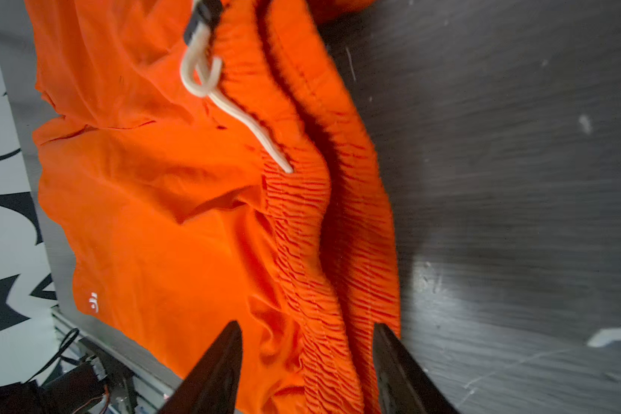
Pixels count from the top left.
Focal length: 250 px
Determine the axial distance between the fingertips and the white drawstring at <193, 60>. Report lengths in metres. Format: JSON
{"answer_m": 0.05}
Report the horizontal and vertical correction that brings the gripper in line with the white drawstring at <193, 60>. Report lengths in metres. Format: JSON Positive means left and down.
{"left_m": 0.04, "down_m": -0.09}
